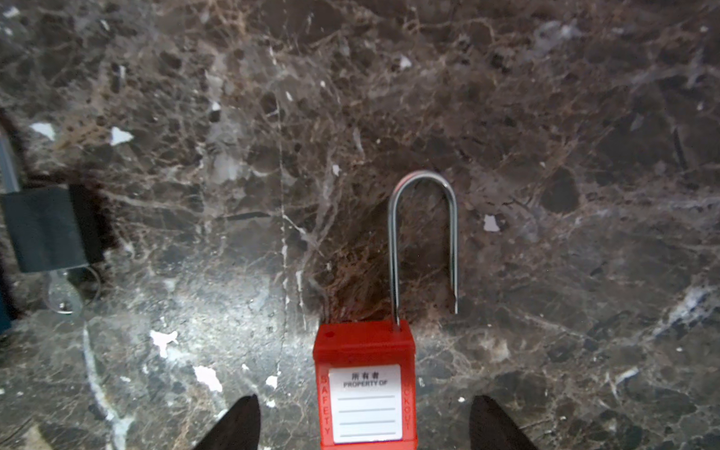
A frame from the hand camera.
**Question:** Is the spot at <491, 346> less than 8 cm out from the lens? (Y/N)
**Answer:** N

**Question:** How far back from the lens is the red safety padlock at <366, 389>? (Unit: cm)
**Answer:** I'd estimate 11.6 cm.

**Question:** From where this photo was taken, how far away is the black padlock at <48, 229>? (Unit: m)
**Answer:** About 0.111 m.

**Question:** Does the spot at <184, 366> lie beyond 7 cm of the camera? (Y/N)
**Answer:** Y

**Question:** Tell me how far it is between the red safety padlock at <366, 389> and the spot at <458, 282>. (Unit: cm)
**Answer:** roughly 5.5 cm

